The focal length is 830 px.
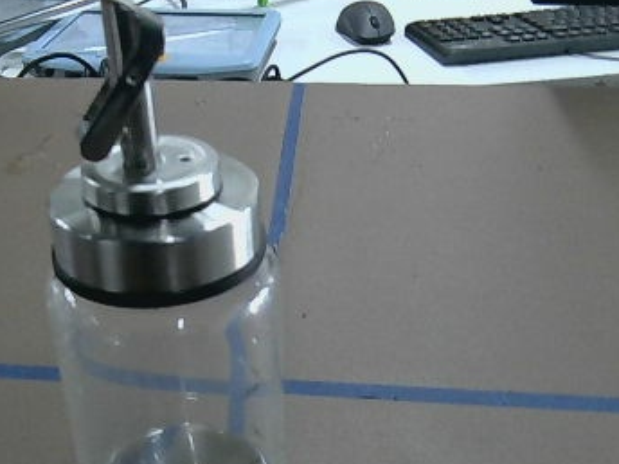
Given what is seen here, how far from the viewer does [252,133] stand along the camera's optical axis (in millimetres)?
638

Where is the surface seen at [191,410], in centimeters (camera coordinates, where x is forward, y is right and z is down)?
(19.7, -2.8, 4.3)

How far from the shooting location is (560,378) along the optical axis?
0.40 metres

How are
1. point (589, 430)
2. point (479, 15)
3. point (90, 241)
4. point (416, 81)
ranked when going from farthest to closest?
point (479, 15)
point (416, 81)
point (589, 430)
point (90, 241)

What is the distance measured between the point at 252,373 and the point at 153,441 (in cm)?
3.0

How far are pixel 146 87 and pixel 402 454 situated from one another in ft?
0.75

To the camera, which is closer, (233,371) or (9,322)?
(233,371)

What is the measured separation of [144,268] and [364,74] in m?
0.90

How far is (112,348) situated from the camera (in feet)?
0.62

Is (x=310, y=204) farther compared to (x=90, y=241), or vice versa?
(x=310, y=204)

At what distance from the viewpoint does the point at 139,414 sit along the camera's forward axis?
19.6 centimetres

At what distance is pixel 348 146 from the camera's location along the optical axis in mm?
622

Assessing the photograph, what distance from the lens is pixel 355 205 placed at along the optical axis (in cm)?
54.6

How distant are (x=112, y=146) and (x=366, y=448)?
0.710ft

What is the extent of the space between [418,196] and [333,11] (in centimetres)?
78.7

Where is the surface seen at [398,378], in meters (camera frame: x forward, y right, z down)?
(0.397, 0.042, 0.070)

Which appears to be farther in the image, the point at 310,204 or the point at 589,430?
the point at 310,204

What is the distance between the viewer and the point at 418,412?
0.38 metres

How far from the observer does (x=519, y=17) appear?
1191 millimetres

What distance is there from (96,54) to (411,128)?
50.9 centimetres

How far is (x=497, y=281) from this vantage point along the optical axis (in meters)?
0.47

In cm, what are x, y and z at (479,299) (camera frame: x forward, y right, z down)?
(45.6, 9.1, 3.7)

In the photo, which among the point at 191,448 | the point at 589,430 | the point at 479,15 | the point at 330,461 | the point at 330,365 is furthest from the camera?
the point at 479,15
